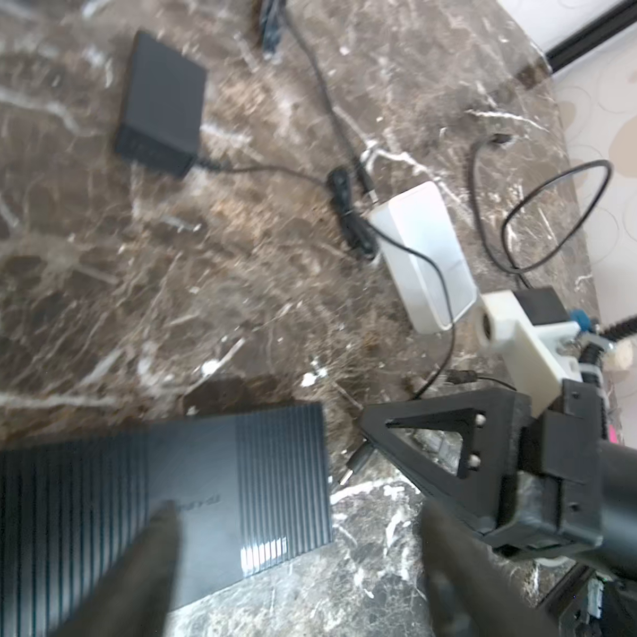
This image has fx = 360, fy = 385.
> If I drag the switch straight toward the plug, which way does it move in the image, right or left?
right
> If a detector's box for the plug landed squarely on the switch, is the box displaced to the right or left of where it belongs?
left
> Using a depth slice that isolates whichever of the switch and the plug is nearer, would the slice exclude the plug?
yes
> A list sorted from nearest to farthest from the camera puts the switch before the plug. Is that order wrong or correct?
correct
